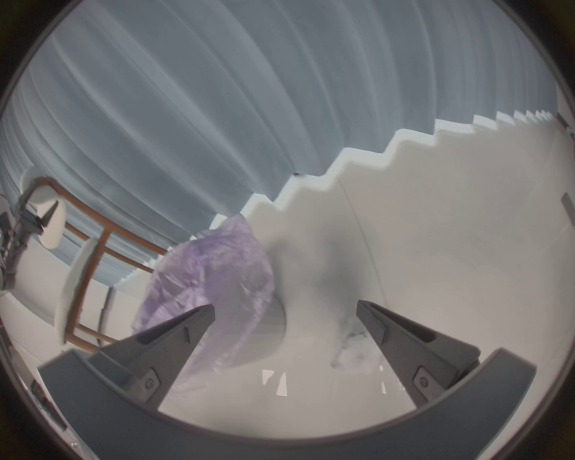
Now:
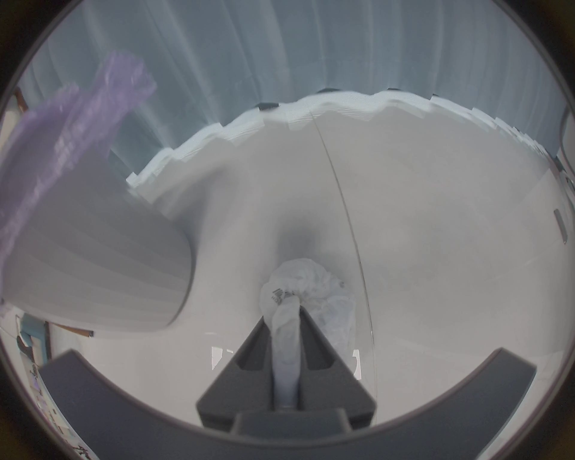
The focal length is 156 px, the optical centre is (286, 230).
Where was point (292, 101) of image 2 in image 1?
[322, 173]
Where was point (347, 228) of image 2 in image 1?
[376, 284]
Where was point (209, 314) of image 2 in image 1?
[303, 342]
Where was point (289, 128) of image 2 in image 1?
[325, 199]
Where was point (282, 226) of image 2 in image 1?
[338, 286]
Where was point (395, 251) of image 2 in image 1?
[404, 294]
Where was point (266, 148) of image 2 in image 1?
[313, 222]
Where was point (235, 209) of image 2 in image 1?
[304, 276]
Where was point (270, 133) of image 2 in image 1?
[311, 205]
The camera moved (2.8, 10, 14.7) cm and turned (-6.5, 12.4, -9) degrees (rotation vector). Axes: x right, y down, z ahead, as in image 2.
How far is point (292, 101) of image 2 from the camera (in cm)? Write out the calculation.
In image 1: (322, 173)
Lens distortion: too large to triangulate
Estimated depth ≈ 32.1 cm
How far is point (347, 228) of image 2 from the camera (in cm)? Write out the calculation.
In image 1: (376, 284)
Lens distortion: too large to triangulate
Estimated depth ≈ 18.0 cm
